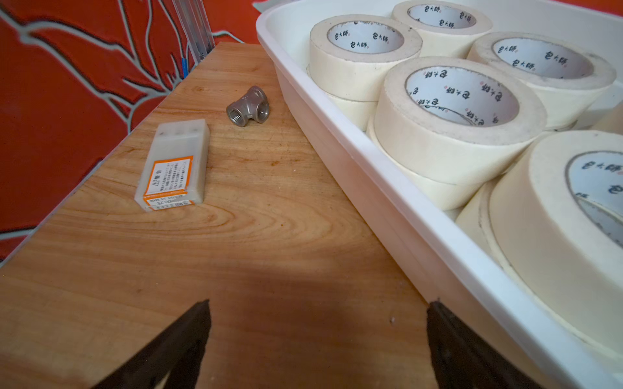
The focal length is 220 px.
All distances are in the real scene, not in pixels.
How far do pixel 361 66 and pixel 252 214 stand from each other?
0.512ft

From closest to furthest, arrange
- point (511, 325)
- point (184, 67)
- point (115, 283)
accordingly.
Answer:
1. point (511, 325)
2. point (115, 283)
3. point (184, 67)

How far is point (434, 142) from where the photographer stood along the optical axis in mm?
143

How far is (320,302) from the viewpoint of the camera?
0.15 m

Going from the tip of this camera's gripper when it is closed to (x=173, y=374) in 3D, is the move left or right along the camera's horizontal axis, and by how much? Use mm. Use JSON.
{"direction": "left", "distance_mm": 52}

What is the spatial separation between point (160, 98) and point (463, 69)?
0.42m

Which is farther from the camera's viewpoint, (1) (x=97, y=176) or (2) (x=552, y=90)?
(1) (x=97, y=176)

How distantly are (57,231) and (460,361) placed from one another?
28.3cm

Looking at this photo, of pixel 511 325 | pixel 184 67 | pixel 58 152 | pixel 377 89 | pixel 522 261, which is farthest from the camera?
pixel 184 67

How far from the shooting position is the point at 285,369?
0.13 m

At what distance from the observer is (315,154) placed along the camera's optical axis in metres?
0.23

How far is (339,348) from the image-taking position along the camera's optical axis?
0.438 feet

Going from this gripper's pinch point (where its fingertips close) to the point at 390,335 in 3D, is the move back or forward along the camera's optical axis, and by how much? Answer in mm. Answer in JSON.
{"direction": "forward", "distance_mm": 42}

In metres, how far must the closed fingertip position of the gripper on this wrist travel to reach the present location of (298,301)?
0.06

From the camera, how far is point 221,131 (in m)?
0.25

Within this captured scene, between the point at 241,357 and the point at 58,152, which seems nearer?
the point at 241,357

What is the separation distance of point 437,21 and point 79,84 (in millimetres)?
449

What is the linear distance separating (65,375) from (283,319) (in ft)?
0.42

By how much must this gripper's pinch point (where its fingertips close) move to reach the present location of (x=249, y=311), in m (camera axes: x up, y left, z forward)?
(-0.026, 0.043, 0.050)

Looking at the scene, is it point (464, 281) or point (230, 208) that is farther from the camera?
point (230, 208)

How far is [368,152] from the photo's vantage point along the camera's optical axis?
0.11 m

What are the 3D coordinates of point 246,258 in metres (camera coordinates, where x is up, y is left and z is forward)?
(-0.050, 0.051, 0.167)

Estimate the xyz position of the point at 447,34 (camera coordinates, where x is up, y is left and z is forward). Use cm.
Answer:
(15.3, -14.2, 23.2)

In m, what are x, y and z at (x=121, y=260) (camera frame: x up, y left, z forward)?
(-0.052, 0.147, 0.167)

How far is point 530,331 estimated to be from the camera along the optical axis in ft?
0.21

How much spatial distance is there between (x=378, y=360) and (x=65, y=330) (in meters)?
0.20

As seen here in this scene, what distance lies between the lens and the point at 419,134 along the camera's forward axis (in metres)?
0.15
